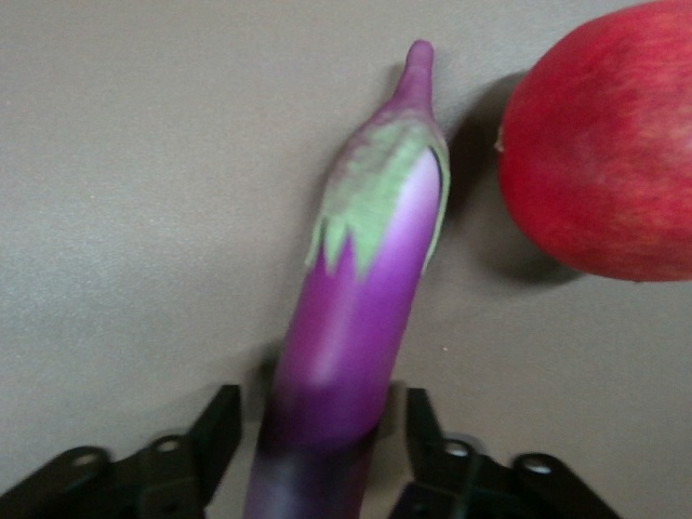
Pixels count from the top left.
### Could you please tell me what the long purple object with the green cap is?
It is an eggplant, possibly a toy or artificial one.

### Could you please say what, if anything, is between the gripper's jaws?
The lower part of an eggplant

### depth of the spot at <651, 453> relative to the eggplant at <357, 324>, how much more
Roughly is fine. Reply in plain English.
The front-to-back separation from the eggplant at <357, 324> back to the spot at <651, 453> is 2 inches.

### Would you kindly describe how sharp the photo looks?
Slightly blurry and soft

### Looking at this photo, what's the depth of the spot at <275, 92>? Roughly is fine. Reply in plain English.
In this image, the depth of the spot at <275, 92> is roughly 6 inches.

